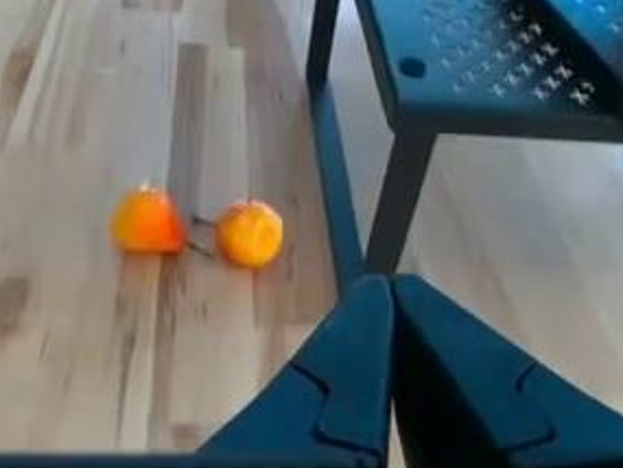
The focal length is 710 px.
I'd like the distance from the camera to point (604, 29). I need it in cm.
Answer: 27.5 cm.
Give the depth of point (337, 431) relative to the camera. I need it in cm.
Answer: Roughly 6.2 cm from the viewpoint.
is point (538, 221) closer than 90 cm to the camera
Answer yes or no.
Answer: yes
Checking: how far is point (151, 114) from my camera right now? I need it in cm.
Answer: Somewhere near 42.3 cm.
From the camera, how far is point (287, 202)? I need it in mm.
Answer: About 389 mm.
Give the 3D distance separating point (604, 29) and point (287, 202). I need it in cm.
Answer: That's roughly 18.4 cm.
